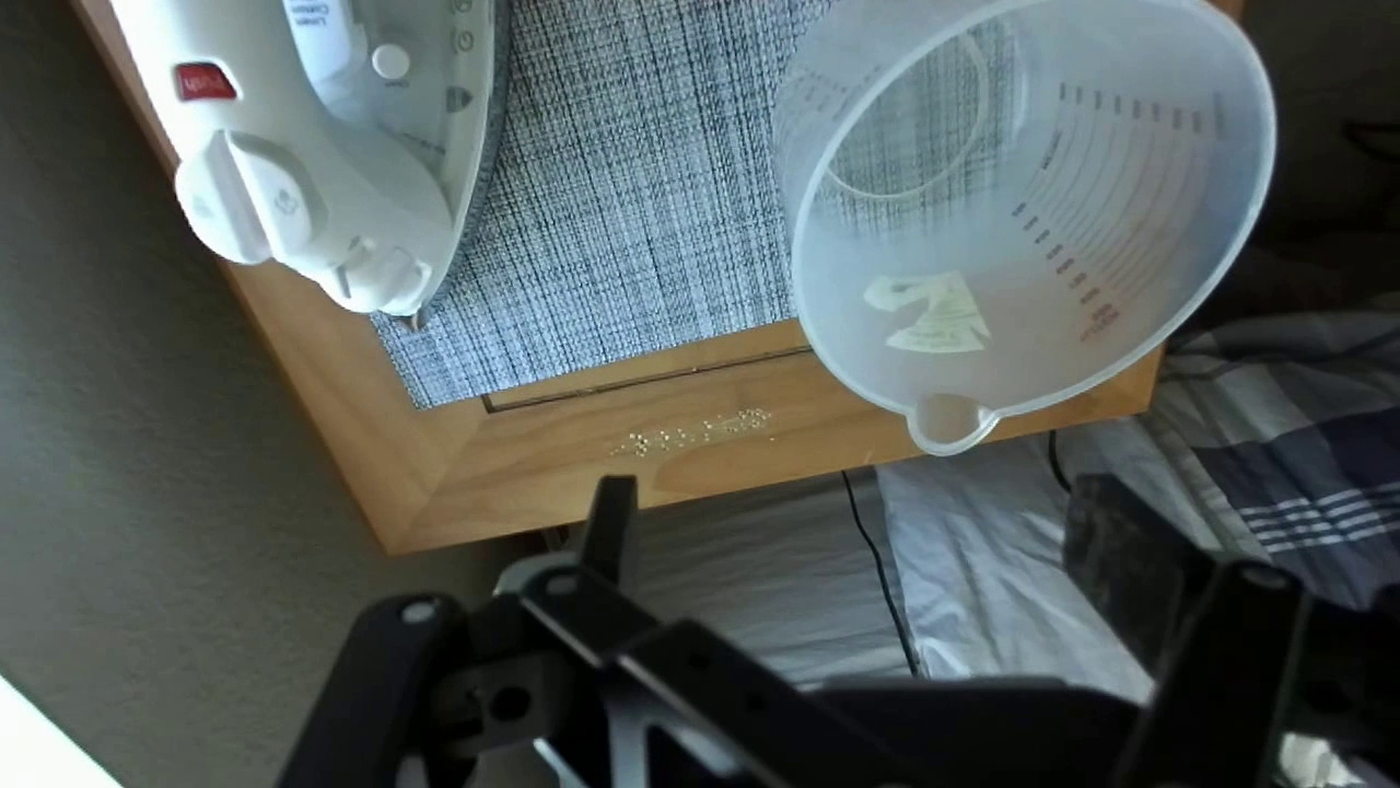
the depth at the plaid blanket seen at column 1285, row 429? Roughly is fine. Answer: Somewhere near 660 millimetres.
